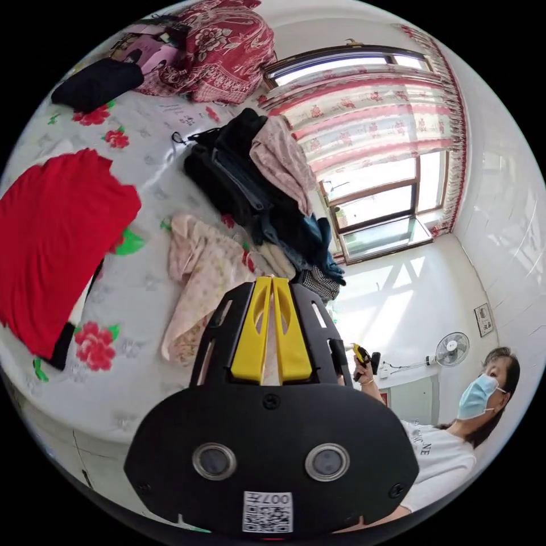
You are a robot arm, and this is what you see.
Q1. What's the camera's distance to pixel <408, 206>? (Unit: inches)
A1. about 74.3 inches

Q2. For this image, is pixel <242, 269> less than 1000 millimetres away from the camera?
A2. yes

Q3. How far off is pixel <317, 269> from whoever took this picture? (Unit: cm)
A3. about 77.7 centimetres

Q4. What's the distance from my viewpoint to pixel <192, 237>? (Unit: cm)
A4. about 39.5 centimetres

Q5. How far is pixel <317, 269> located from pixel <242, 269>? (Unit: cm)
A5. about 39.5 centimetres

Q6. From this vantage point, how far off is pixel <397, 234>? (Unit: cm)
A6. about 218.3 centimetres

